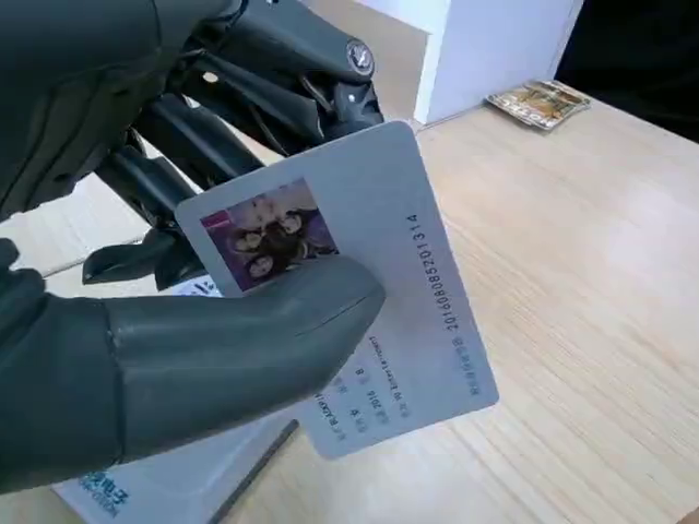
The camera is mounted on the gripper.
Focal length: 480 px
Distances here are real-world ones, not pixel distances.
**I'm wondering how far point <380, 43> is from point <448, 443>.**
22.1 inches.

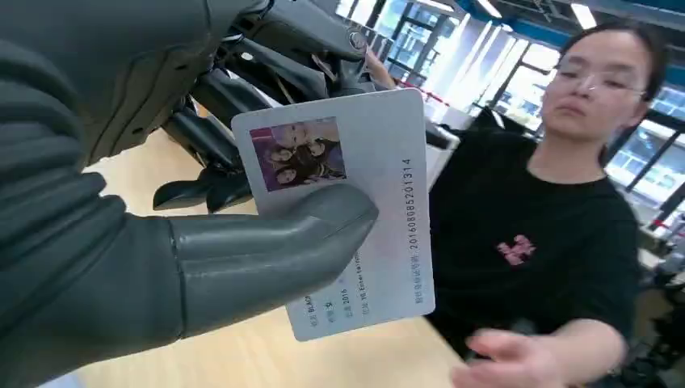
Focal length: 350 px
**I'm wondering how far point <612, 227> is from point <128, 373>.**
25.6 inches.

